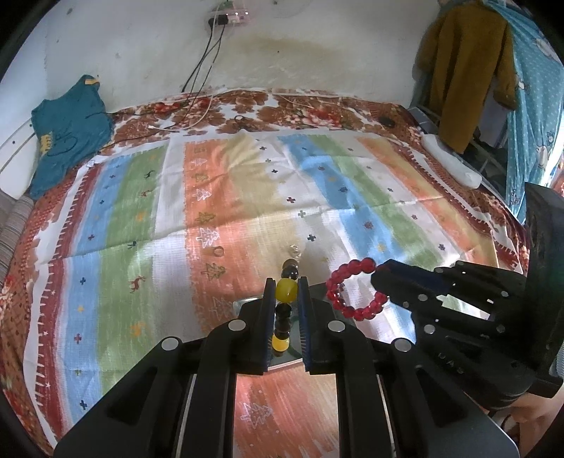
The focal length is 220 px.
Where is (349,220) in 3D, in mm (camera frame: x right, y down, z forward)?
(139, -27, 458)

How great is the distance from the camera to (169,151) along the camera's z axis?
54.9 cm

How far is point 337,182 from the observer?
1.806 ft

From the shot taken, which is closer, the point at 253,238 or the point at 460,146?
the point at 253,238

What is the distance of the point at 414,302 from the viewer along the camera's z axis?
0.119 meters

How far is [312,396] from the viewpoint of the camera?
0.224 m

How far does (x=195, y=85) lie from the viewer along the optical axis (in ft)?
2.484

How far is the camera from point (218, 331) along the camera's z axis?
0.237 feet

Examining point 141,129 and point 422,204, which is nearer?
point 422,204

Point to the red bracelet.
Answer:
[352, 289]

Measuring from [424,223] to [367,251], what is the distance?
0.248m

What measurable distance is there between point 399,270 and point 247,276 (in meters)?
0.252

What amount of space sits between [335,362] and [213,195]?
0.455m

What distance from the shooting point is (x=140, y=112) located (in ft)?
2.197

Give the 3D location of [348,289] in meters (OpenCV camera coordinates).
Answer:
(0.105, 0.095, 0.344)

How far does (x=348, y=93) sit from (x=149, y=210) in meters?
1.135

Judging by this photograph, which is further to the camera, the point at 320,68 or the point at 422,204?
the point at 320,68

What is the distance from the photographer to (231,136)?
65.1cm
